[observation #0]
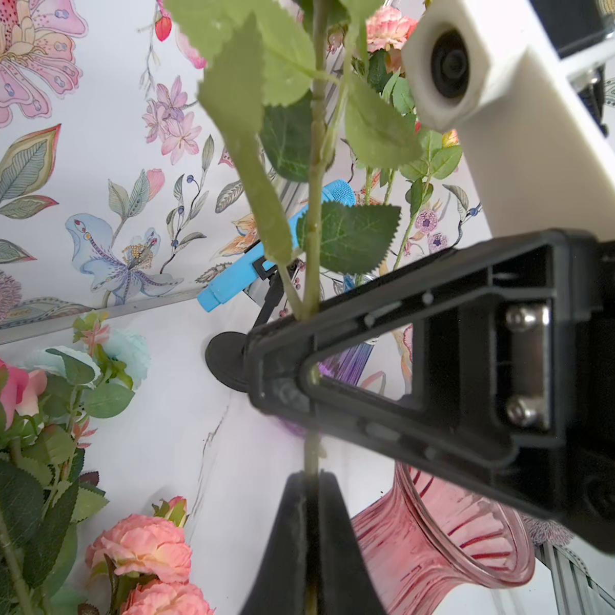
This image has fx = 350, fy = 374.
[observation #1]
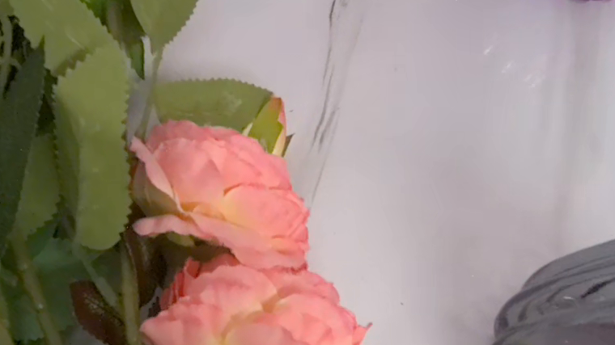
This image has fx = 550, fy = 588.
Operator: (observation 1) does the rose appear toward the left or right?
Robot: left
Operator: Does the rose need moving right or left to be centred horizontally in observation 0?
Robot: right
